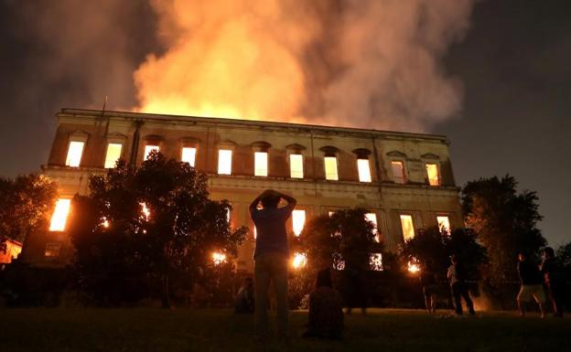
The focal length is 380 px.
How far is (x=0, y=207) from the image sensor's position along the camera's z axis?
2405 centimetres

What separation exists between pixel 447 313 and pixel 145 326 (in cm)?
1285

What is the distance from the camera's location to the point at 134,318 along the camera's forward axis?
9023 millimetres

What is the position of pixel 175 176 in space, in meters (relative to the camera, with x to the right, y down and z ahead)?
(-5.48, 0.05, 19.05)

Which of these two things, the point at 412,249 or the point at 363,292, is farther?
the point at 412,249

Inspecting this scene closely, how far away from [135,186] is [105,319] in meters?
11.0

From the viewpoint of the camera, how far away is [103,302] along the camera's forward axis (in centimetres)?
1877

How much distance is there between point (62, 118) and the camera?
108ft

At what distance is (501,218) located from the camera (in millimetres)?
30594

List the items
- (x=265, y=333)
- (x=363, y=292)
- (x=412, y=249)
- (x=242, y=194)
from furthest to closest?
1. (x=242, y=194)
2. (x=412, y=249)
3. (x=363, y=292)
4. (x=265, y=333)

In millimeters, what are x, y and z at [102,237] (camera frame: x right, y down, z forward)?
(-8516, 2846, 17797)

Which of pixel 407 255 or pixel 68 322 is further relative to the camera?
pixel 407 255

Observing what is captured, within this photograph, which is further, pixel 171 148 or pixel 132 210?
pixel 171 148

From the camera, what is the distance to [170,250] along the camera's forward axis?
18781 mm

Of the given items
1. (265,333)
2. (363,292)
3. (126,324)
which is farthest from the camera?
(363,292)

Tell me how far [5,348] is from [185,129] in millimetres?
30478

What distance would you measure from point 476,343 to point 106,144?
3243 cm

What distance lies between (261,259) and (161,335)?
218 centimetres

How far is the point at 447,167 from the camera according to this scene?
3628cm

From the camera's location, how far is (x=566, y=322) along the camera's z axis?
9.02 m

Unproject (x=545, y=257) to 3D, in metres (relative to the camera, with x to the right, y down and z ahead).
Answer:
(7.98, 2.50, 11.75)

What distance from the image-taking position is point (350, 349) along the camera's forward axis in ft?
17.7

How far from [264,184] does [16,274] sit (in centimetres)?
1803
